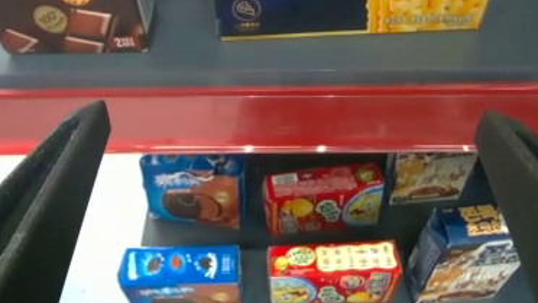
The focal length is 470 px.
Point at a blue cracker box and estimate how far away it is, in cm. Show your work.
Location: (178, 280)
Endpoints: (120, 282), (239, 279)
Apparent size = √((239 - 120)² + (282 - 279)²) = 119 px
Real size ≈ 12.8 cm
Distance from the camera = focal length · real size / apparent size = 470 · 12.8 / 119 = 50.6 cm
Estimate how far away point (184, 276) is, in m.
0.509
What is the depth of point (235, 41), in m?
0.276
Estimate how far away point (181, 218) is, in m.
0.628
